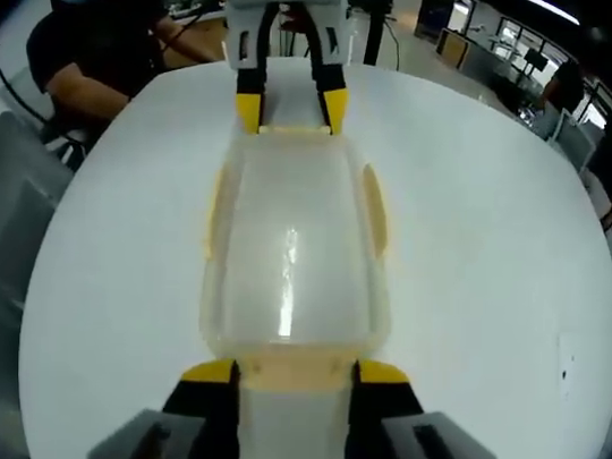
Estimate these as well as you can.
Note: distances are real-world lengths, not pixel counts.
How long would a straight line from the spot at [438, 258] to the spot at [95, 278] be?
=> 263 millimeters
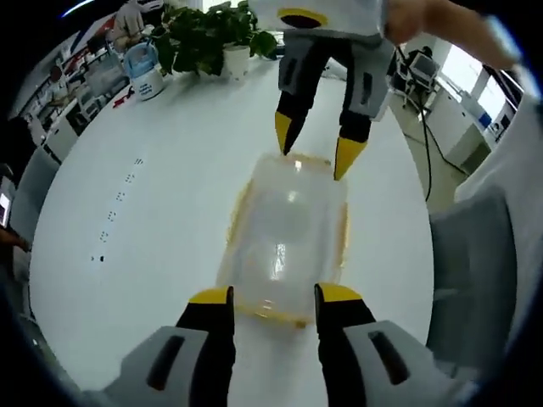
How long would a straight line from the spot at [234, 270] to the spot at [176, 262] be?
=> 85 millimeters
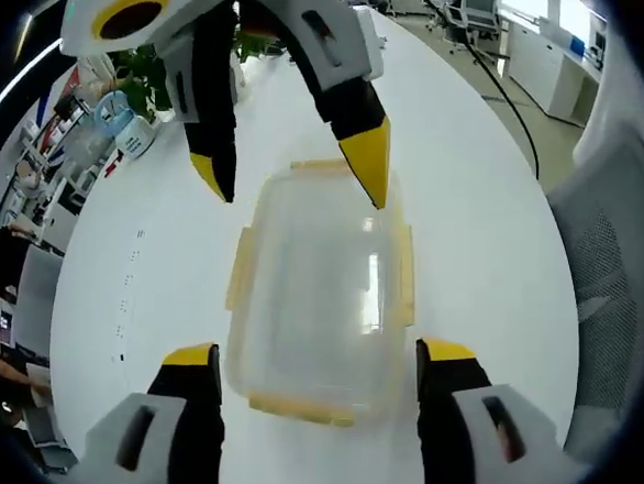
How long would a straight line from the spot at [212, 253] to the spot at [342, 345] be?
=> 178 millimeters
